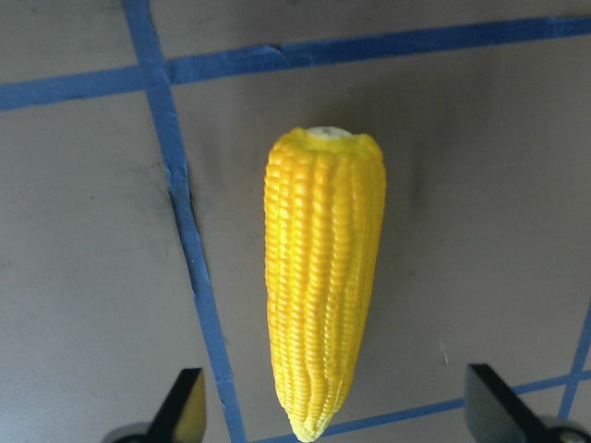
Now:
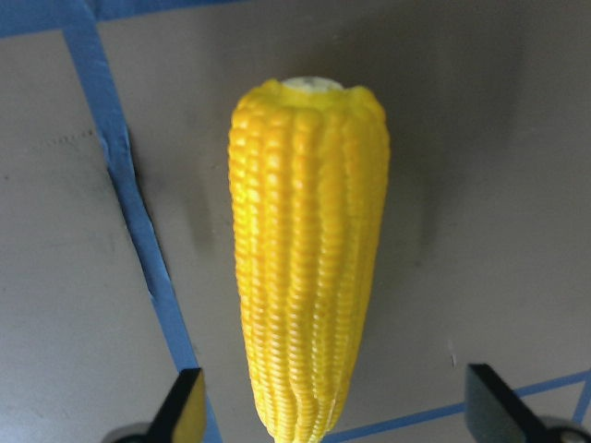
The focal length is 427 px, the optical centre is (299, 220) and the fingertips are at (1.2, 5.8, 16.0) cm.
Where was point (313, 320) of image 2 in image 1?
[326, 311]
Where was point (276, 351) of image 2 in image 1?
[296, 336]
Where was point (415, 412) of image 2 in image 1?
[412, 407]
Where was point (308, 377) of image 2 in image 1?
[321, 358]
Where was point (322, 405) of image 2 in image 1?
[331, 385]
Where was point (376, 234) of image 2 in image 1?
[376, 245]
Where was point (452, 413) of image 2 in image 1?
[448, 409]
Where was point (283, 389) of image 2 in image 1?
[300, 370]
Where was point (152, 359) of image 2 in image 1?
[190, 348]
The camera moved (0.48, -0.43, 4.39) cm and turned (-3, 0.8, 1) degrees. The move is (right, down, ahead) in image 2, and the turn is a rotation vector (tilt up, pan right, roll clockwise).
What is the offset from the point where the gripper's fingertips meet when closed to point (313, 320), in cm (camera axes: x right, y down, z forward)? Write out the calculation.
Same point in image 1: (326, 311)
Lens distortion: small
Corrected for the turn = (326, 311) rotated by (3, -0.8, -1) degrees = (321, 287)
Disparity in y = 287 - 320 = -33 px
Pixels from centre = 287 - 220 = 67 px
Depth = (focal length · move down - pixels from centre · move ahead) / disparity = (427 · (-0.43) - 67 · 4.39) / (-33) = (-183.61 - 294.13) / (-33) = -477.74 / (-33) = 14.5 cm
Right of the camera = (x - centre x) · depth / focal length = (313 - 299) · 14.5 / 427 = 0.5 cm
Down from the camera = (y - centre y) · depth / focal length = (320 - 220) · 14.5 / 427 = 3.4 cm
From the fingertips = (right, down, depth) - fingertips = (0.5, 3.4, 14.5) - (1.2, 5.8, 16.0) = (-0.7, -2.4, -1.5) cm
If I closed now, would that point be between the fingertips? no
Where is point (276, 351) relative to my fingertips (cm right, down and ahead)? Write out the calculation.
Same point in image 1: (296, 336)
Lens distortion: small
Corrected for the turn = (296, 336) rotated by (3, -0.8, -1) degrees = (292, 312)
Disparity in y = 312 - 351 = -39 px
Pixels from centre = 312 - 220 = 92 px
Depth = (focal length · move down - pixels from centre · move ahead) / disparity = (427 · (-0.43) - 92 · 4.39) / (-39) = (-183.61 - 403.88) / (-39) = -587.49 / (-39) = 15.1 cm
Right of the camera = (x - centre x) · depth / focal length = (276 - 299) · 15.1 / 427 = -0.8 cm
Down from the camera = (y - centre y) · depth / focal length = (351 - 220) · 15.1 / 427 = 4.6 cm
From the fingertips = (right, down, depth) - fingertips = (-0.8, 4.6, 15.1) - (1.2, 5.8, 16.0) = (-2.0, -1.2, -0.9) cm
If I closed now, would that point be between the fingertips? maybe
